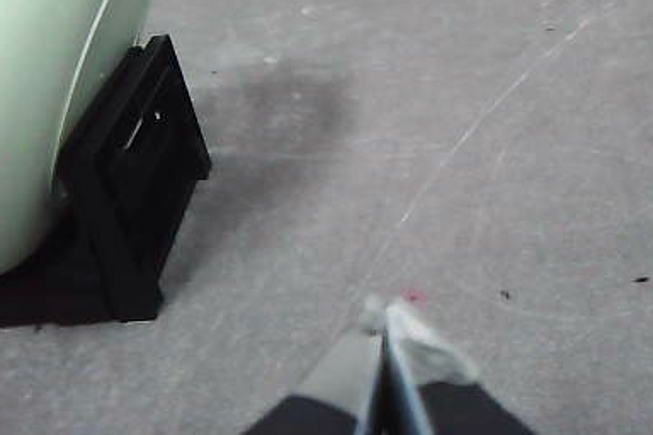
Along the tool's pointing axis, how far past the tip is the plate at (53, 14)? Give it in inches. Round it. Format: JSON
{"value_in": 4}
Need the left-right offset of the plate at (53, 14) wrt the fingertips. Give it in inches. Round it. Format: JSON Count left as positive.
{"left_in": 4}
